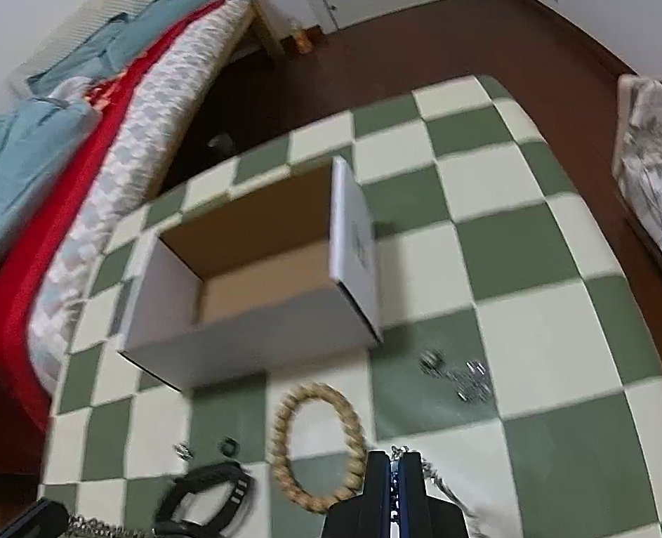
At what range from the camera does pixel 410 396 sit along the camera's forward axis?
253 mm

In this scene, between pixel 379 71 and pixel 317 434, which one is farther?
pixel 379 71

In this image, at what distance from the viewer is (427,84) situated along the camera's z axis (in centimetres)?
137.1

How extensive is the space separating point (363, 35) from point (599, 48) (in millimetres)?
1170

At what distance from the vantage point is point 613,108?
989 mm

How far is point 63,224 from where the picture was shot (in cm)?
64.9

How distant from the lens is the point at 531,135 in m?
0.357

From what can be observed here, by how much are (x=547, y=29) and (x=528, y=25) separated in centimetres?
8.8

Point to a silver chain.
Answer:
(112, 532)

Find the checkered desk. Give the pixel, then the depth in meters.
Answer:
(537, 298), 0.257 meters

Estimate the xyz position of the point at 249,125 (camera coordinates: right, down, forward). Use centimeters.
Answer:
(-34.2, -59.6, 170.0)

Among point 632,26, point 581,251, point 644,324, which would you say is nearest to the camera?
point 644,324

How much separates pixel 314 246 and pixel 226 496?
211 mm

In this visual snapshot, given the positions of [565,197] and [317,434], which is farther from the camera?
[565,197]

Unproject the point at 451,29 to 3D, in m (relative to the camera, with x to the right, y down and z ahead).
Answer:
(0.474, -1.082, 1.650)

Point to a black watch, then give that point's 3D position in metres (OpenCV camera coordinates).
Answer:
(207, 502), at (-0.092, 0.158, 0.264)

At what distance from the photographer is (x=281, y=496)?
0.246 metres

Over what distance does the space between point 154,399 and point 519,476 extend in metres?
0.299

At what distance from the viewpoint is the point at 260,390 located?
0.303 metres

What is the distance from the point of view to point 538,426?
20.8 centimetres
